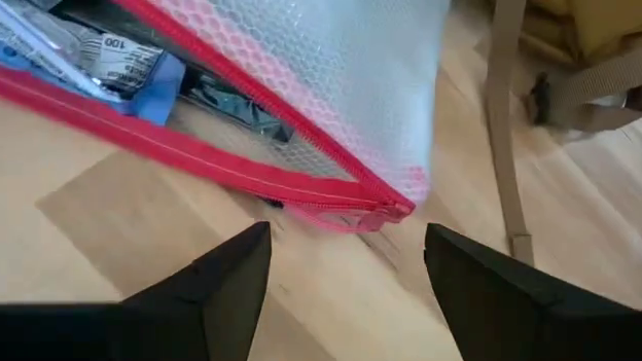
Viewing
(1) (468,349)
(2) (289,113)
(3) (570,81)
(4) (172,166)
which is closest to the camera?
(1) (468,349)

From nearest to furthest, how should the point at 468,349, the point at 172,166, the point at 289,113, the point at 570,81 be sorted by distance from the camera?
the point at 468,349 < the point at 289,113 < the point at 172,166 < the point at 570,81

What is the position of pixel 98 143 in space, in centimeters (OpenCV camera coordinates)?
(-10.3, -1.7, 15.2)

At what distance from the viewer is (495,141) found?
0.23 meters

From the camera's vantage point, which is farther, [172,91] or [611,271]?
[611,271]

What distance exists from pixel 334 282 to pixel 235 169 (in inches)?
3.00

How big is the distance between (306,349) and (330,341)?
0.01 meters

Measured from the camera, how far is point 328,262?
0.567ft

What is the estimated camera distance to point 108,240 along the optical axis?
144mm

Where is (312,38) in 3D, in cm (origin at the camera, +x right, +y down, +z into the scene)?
(-0.3, -5.2, 12.1)

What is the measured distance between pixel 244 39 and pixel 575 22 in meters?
0.23

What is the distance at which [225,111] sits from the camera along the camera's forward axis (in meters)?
0.17

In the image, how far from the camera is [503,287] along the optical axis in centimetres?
6.8

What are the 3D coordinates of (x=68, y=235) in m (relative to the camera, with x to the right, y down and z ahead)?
(-0.108, 0.023, 0.140)

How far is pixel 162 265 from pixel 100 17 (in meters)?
0.12

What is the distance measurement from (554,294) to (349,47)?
0.11m

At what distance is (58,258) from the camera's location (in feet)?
0.45

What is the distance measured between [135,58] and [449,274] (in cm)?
15.3

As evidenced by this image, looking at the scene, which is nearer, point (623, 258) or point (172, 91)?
point (172, 91)

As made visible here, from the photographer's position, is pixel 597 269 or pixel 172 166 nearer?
pixel 172 166

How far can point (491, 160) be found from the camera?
22.3 centimetres

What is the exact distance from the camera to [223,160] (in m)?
0.16

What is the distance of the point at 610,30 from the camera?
8.23 inches
